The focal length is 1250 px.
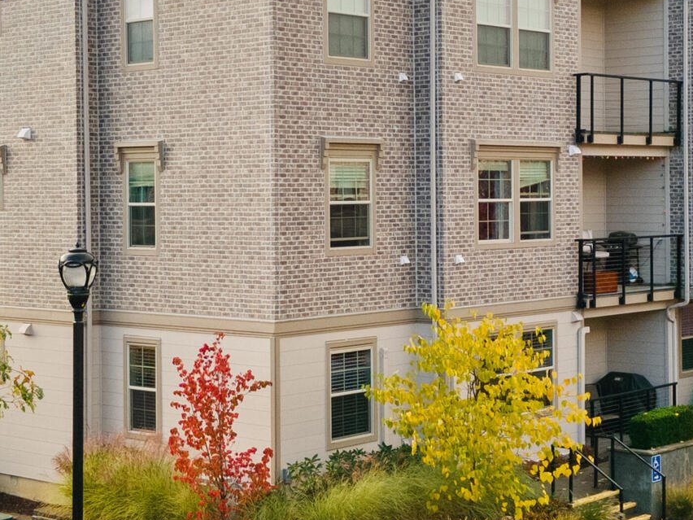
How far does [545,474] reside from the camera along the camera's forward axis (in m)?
17.6

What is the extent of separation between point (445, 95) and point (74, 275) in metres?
9.53

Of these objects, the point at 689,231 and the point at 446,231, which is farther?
the point at 689,231

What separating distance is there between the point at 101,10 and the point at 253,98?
393 cm

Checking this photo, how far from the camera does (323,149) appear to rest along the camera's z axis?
2065 centimetres

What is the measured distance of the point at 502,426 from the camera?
18.1 metres

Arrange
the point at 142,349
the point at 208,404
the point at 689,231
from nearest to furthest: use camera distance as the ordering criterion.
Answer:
the point at 208,404 < the point at 142,349 < the point at 689,231

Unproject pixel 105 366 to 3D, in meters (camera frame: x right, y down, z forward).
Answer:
(-4.22, 1.86, 22.14)

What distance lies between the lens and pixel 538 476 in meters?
20.5

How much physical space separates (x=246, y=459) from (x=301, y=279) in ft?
10.4

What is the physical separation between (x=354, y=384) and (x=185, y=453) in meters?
3.91

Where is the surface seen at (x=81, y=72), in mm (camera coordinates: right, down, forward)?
(-4643, -3304, 21894)

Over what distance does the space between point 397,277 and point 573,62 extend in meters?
5.96

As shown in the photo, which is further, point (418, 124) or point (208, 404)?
point (418, 124)

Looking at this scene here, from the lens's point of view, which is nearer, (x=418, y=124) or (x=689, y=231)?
(x=418, y=124)

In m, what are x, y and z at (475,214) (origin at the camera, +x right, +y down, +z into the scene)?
(2.33, -0.83, 22.44)

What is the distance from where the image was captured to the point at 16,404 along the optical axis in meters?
22.8

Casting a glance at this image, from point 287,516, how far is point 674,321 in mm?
11530

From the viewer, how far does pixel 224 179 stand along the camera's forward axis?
20.6m

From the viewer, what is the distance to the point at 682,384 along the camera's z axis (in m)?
28.1

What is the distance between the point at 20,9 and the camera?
22720 mm

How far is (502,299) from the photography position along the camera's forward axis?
2293 centimetres

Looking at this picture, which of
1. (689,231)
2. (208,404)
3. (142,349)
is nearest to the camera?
(208,404)
